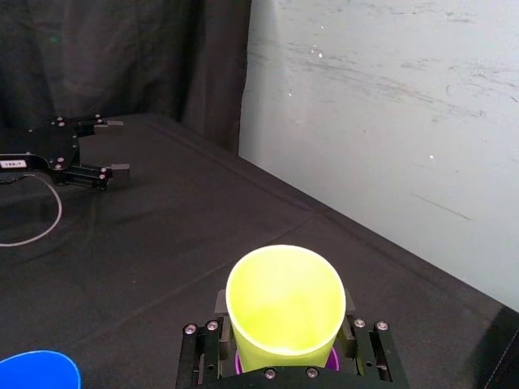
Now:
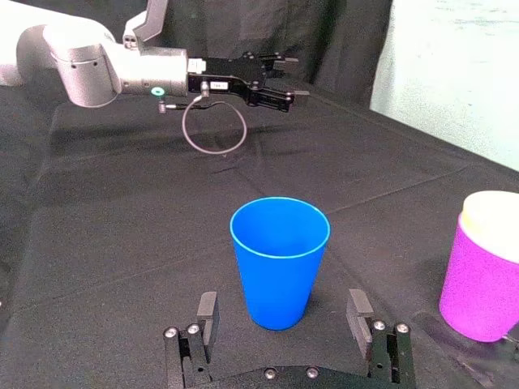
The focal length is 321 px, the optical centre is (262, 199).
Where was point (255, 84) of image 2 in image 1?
[60, 162]
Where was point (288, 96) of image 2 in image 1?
[102, 173]
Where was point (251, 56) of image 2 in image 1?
[62, 122]
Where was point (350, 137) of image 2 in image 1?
[202, 190]
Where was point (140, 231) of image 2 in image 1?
out of view
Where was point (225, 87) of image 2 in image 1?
[23, 164]
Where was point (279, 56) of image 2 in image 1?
[100, 119]
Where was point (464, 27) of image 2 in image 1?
[312, 69]
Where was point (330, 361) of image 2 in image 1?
out of view
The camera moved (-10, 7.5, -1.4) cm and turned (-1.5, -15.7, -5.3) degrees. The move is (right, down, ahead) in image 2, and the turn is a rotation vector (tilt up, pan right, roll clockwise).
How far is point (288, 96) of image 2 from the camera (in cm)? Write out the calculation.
Match in image 1: (102, 173)
Lens distortion: small
With the camera's turn undone = (102, 173) rotated by (1.5, 15.7, 5.3) degrees = (203, 158)
Shift in x = 203 - 288 = -85 px
Pixels from centre = 203 - 262 = -59 px
Depth = (focal length × move right - pixels from centre × move ahead) / shift = (321 × (-10) - (-59) × (-1.4)) / (-85) = (-3210 - 82.6) / (-85) = -3292.6 / (-85) = 38.7 cm
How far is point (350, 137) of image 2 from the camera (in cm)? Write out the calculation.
Match in image 1: (202, 190)
Lens distortion: small
With the camera's turn undone = (202, 190) rotated by (1.5, 15.7, 5.3) degrees = (292, 180)
Shift in x = 292 - 350 = -58 px
Pixels from centre = 292 - 262 = 30 px
Depth = (focal length × move right - pixels from centre × move ahead) / shift = (321 × (-10) - 30 × (-1.4)) / (-58) = (-3210 - (-42)) / (-58) = -3168 / (-58) = 54.6 cm
